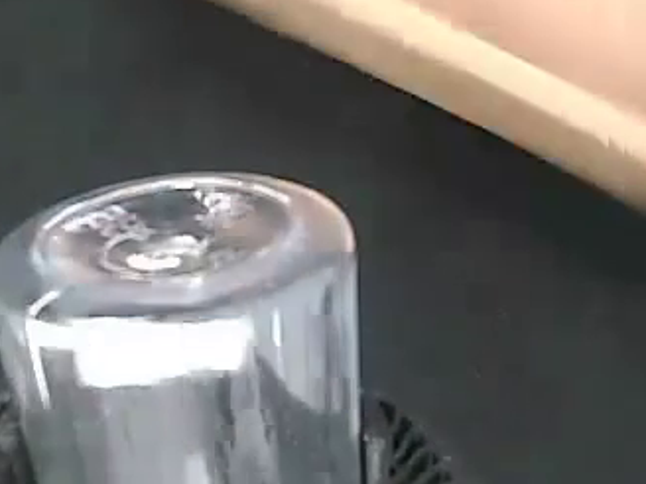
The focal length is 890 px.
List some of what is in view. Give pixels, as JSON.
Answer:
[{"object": "clear bottle", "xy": [190, 435]}]

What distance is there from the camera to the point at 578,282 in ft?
0.797

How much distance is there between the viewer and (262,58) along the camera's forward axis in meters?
0.213

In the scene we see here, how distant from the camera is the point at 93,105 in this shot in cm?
20.4

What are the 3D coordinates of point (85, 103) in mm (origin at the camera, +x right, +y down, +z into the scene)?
(-54, -32, 203)

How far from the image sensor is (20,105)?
0.201 m

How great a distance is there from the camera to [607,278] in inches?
9.62

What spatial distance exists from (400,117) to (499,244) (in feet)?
0.140

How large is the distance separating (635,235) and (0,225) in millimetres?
161

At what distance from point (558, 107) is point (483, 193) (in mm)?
55

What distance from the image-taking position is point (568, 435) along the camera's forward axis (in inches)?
9.80

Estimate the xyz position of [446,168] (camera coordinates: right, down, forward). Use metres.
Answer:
(0.031, -0.018, 0.232)

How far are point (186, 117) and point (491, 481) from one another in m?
0.129

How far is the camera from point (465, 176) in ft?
0.766

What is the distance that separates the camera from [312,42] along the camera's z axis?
8.29 inches
